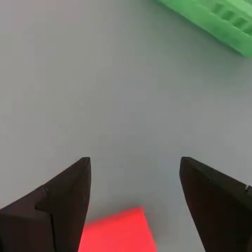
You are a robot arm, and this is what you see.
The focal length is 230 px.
The lateral shift required before the jaws line up with the red block seen at <117, 231> is 0.8 cm left.
The TCP, moving up or down in the tool frame to center on the red block seen at <117, 231>, needs to go 6.3 cm down.
